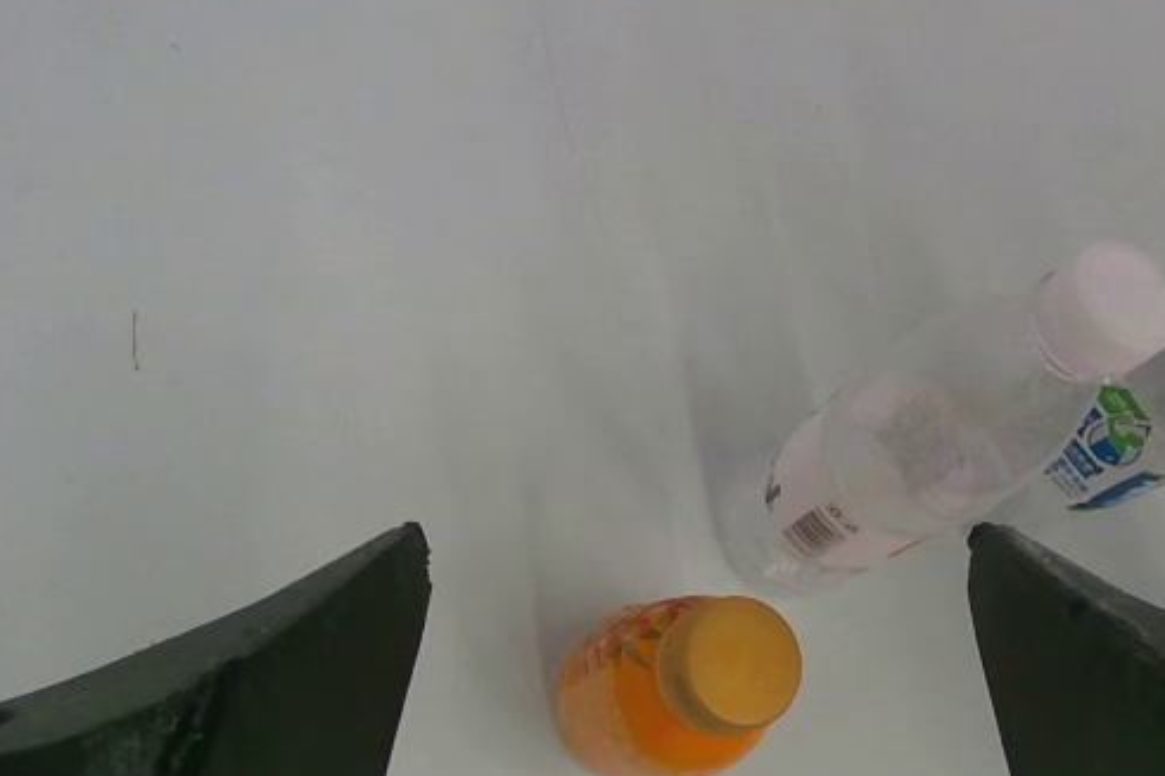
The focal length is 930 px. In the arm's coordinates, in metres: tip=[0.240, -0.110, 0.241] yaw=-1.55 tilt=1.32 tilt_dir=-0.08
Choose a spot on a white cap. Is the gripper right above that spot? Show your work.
White cap: pixel (1106, 309)
Spot straight below the gripper: (485, 718)
Error right in the picture ≈ 0.118 m
Error up in the picture ≈ 0.080 m
Picture right, in the arm's axes = (cos(yaw), sin(yaw)) = (cos(-1.55), sin(-1.55)) = (0.021, -1.000)
Picture up, in the arm's axes = (-sin(yaw), cos(yaw)) = (1.000, 0.021)
Move = error right * picture right + error up * picture up = 0.118 * (0.021, -1.000) + 0.080 * (1.000, 0.021) = (0.082, -0.116) m
Goal = tip + move = (0.240, -0.110) + (0.082, -0.116) = (0.322, -0.226) m
Length of the move = sqrt(0.082^2 + (-0.116)^2) = 0.142 m
Lined up (within 0.02 m)? 0.142 >= 0.02, so no
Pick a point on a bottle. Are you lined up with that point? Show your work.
Bottle: pixel (926, 440)
Spot straight below the gripper: (485, 718)
Error right in the picture ≈ 0.108 m
Error up in the picture ≈ 0.071 m
Picture right, in the arm's axes = (cos(yaw), sin(yaw)) = (cos(-1.55), sin(-1.55)) = (0.021, -1.000)
Picture up, in the arm's axes = (-sin(yaw), cos(yaw)) = (1.000, 0.021)
Move = error right * picture right + error up * picture up = 0.108 * (0.021, -1.000) + 0.071 * (1.000, 0.021) = (0.073, -0.107) m
Goal = tip + move = (0.240, -0.110) + (0.073, -0.107) = (0.313, -0.217) m
Length of the move = sqrt(0.073^2 + (-0.107)^2) = 0.130 m
Lined up (within 0.02 m)? 0.130 >= 0.02, so no
